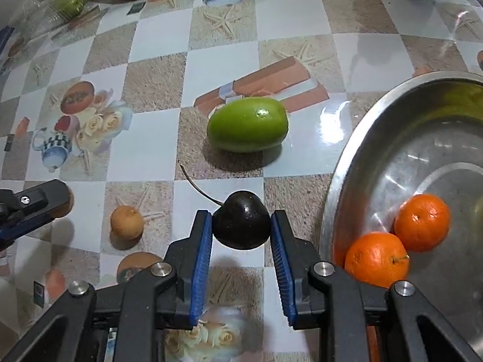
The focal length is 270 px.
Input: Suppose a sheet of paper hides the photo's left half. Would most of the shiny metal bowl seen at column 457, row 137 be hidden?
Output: no
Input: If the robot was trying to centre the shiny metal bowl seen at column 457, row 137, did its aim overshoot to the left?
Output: yes
